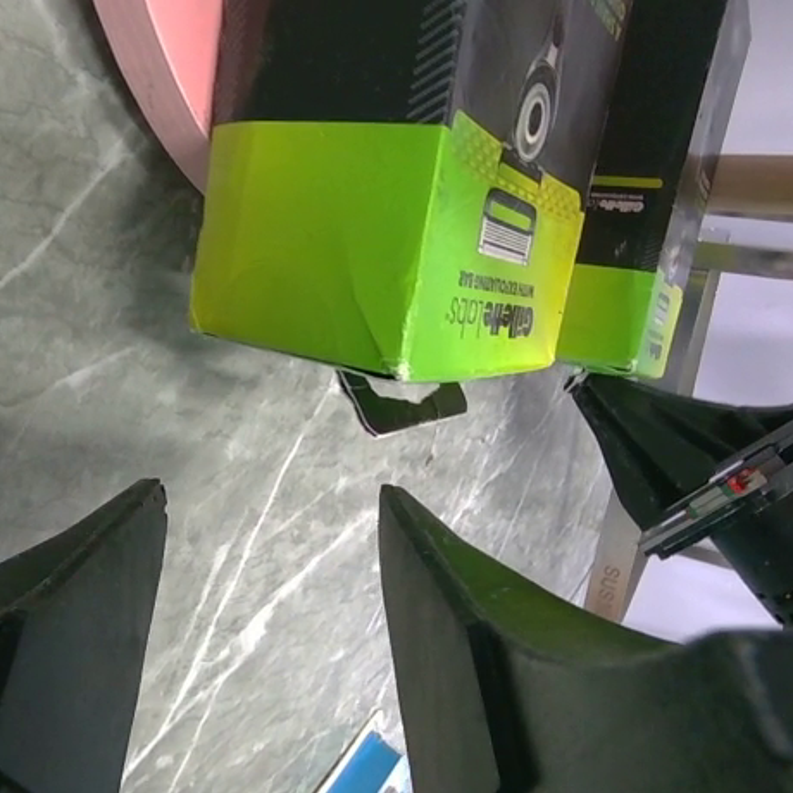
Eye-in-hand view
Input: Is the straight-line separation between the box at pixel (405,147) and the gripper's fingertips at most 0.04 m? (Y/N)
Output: N
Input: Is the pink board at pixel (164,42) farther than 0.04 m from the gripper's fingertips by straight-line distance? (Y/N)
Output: Y
